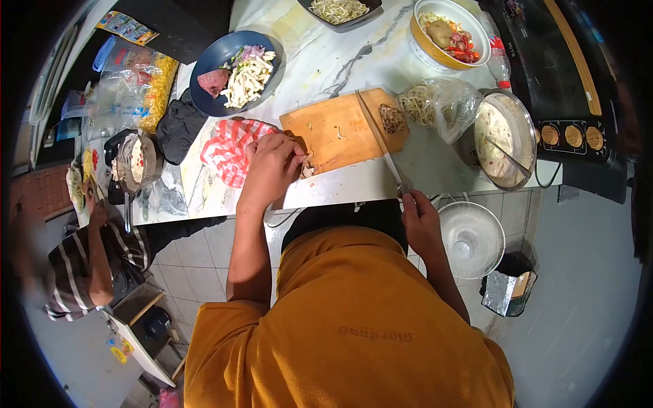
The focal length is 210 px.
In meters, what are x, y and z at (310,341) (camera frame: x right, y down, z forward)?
(-0.020, 0.135, 0.185)

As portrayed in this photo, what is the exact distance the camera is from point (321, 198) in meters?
0.420

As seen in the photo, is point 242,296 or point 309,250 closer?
point 242,296

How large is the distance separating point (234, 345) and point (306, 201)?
302mm

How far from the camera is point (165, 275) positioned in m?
1.626

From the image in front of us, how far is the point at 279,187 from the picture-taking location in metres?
0.324

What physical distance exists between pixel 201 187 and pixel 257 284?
0.263 metres

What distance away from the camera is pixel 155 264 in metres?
1.582

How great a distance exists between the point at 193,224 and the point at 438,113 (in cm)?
126.7

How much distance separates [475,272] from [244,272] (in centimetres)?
116.6

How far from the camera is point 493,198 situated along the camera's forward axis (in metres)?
2.019

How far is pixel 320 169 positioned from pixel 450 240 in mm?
994

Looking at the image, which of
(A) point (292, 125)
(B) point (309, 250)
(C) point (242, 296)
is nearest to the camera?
(C) point (242, 296)

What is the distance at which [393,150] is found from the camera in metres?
0.380

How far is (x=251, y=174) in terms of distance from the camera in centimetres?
31.9

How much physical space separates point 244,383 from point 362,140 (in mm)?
408

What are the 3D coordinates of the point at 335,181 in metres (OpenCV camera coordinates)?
(0.012, -0.058, 0.410)

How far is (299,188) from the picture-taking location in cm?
41.4

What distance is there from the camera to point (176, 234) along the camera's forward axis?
91.2cm

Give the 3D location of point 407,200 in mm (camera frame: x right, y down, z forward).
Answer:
(133, -17, 343)

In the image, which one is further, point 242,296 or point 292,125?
point 292,125

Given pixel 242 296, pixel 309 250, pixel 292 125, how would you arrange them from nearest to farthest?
pixel 242 296 → pixel 292 125 → pixel 309 250
